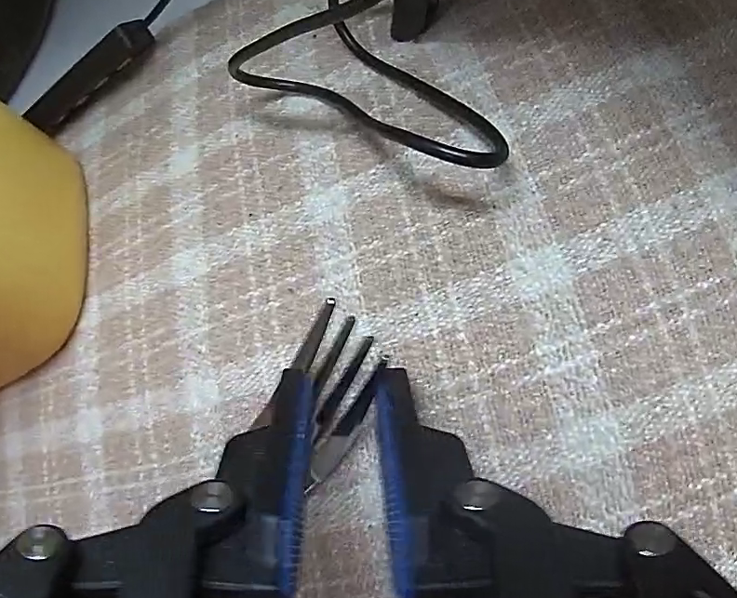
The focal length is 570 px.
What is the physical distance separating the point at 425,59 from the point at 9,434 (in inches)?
7.70

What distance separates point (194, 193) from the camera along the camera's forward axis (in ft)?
0.56

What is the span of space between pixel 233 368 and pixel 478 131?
0.09m

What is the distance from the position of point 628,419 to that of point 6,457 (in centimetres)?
20.5

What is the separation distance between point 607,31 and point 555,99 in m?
0.03

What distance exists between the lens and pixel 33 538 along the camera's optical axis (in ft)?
0.22

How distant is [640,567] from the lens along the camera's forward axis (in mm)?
67

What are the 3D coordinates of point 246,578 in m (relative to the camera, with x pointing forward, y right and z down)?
(0.071, -0.016, 0.039)

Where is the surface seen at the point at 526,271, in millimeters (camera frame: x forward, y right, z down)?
(125, 35, -6)

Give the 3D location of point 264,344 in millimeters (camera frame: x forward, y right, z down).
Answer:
(147, -27, 12)

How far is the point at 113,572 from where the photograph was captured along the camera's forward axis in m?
0.07

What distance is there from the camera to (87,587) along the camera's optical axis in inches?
2.59

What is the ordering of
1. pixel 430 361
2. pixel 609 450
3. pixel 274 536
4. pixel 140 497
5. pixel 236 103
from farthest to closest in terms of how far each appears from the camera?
pixel 236 103 > pixel 140 497 > pixel 430 361 > pixel 609 450 > pixel 274 536

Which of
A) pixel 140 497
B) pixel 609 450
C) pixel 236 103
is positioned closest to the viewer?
pixel 609 450

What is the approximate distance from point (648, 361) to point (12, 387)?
209 millimetres

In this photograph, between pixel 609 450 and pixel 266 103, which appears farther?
pixel 266 103

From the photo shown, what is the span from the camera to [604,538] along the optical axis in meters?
0.07

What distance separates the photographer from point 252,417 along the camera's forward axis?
143 mm

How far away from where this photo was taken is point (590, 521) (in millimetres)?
106

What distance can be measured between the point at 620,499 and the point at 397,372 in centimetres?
5.5

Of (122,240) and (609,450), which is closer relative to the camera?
(609,450)

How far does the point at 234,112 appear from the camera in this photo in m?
0.17

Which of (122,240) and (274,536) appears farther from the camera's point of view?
(122,240)
